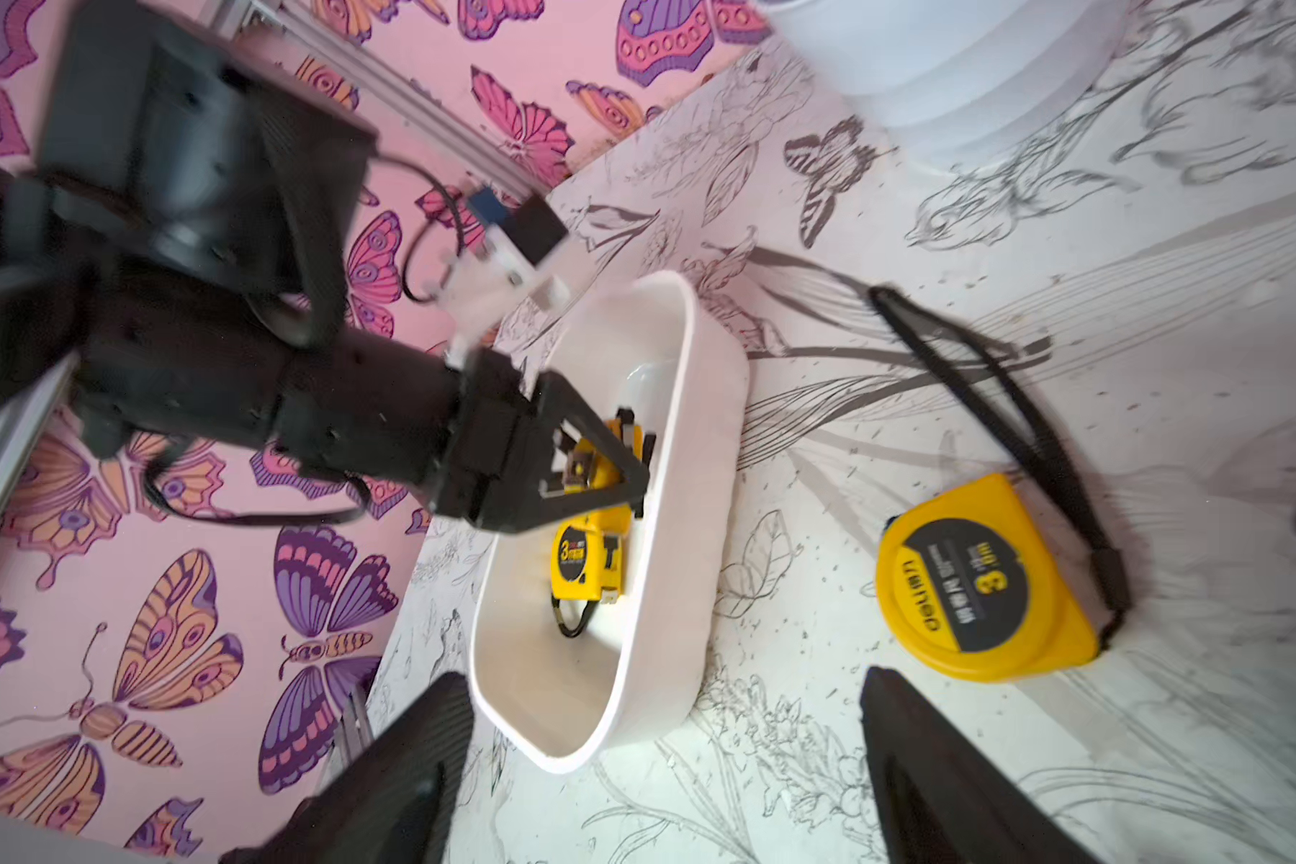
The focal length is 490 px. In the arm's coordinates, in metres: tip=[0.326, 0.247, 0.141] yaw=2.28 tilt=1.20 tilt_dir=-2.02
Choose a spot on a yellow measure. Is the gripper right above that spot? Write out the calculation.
Yellow measure: pixel (977, 601)
Where the gripper would land: (934, 725)
Offset right in the image ~ 0.032 m
Offset up in the image ~ 0.031 m
Image right, in the arm's axes = (cos(yaw), sin(yaw)) = (cos(2.28), sin(2.28)) = (-0.651, 0.759)
Image up, in the arm's axes = (-sin(yaw), cos(yaw)) = (-0.759, -0.651)
Move = offset right * image right + offset up * image up = 0.032 * (-0.651, 0.759) + 0.031 * (-0.759, -0.651) = (-0.044, 0.004) m
New position = tip + move = (0.326, 0.247) + (-0.044, 0.004) = (0.282, 0.251) m
Distance to move = sqrt((-0.044)**2 + 0.004**2) = 0.044 m
Lined up (within 0.02 m)? 0.044 >= 0.02, so no
